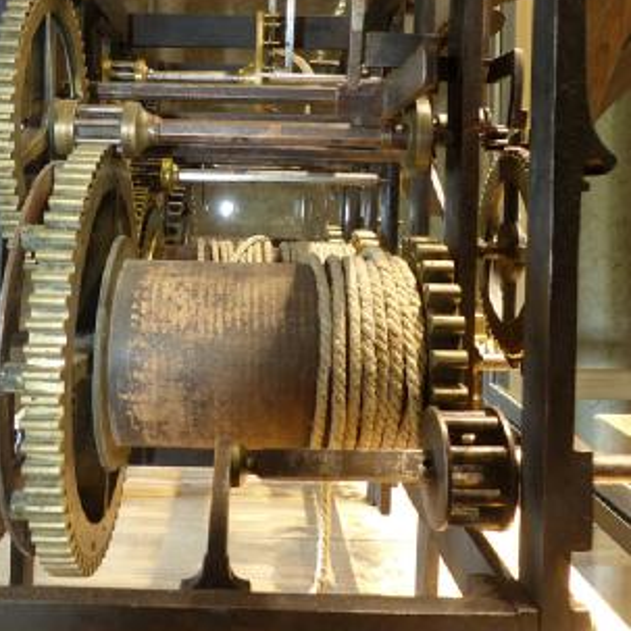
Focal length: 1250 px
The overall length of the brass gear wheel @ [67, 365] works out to 0.40 m.
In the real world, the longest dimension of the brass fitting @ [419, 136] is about 0.09 m.
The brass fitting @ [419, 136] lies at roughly 1.46 m from the camera.
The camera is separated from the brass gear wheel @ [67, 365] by 1.13 m.
